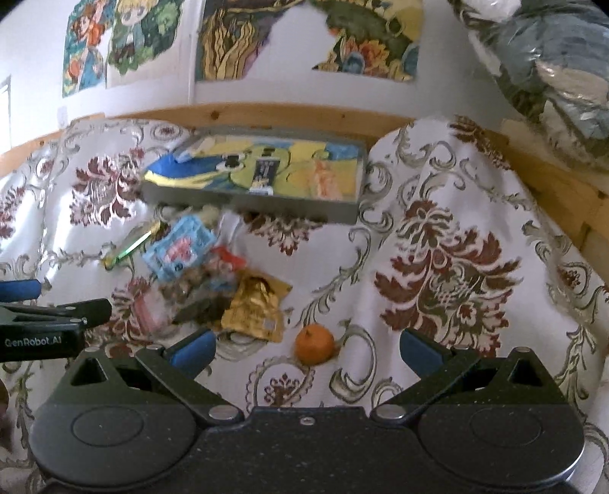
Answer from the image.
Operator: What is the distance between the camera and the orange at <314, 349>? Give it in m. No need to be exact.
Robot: 0.24 meters
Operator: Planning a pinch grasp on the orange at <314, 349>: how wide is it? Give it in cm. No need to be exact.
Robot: 3 centimeters
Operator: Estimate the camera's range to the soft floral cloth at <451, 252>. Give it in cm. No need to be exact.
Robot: 26 centimeters
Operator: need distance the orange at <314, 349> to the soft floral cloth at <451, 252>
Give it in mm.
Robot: 166 millimeters
